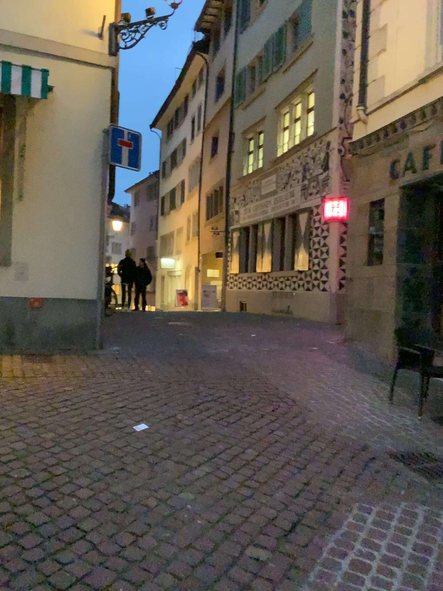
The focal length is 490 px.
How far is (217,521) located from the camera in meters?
2.57

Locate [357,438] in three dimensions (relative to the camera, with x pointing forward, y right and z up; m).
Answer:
(4.03, 1.13, -1.23)

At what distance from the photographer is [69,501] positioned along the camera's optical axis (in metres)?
2.60

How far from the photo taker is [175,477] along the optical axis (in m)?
3.00

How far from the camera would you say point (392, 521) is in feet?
8.91

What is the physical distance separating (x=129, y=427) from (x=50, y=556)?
1598 mm

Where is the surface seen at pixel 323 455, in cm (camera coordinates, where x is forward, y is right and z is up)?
(362, 76, -122)

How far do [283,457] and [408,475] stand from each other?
0.87 metres

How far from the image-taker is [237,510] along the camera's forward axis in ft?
8.86

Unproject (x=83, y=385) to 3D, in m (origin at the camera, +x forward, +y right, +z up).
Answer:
(4.72, -1.33, -0.93)

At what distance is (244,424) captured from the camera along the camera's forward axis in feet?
13.4

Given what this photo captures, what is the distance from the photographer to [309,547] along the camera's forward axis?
7.90ft

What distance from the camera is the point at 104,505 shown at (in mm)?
2592

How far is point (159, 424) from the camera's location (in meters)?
3.88
